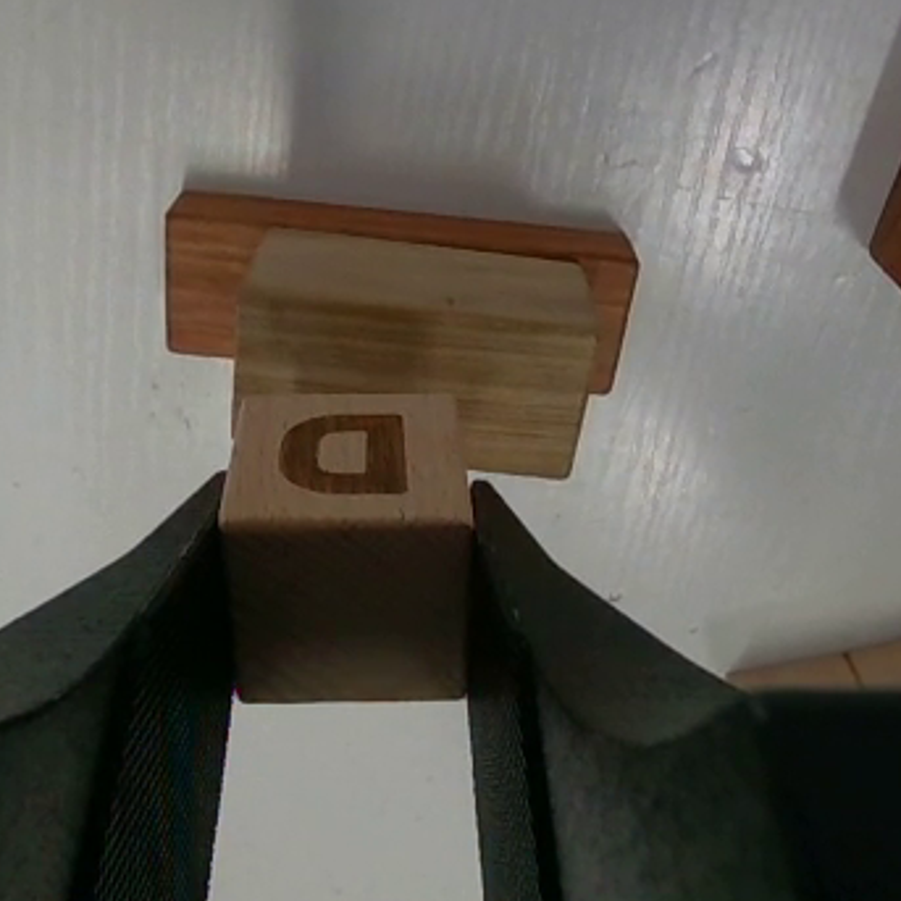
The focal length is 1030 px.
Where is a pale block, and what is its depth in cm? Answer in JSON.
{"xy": [342, 518], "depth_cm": 12.2}
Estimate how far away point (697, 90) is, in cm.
19.0
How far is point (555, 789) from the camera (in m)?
0.062
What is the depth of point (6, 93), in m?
0.196
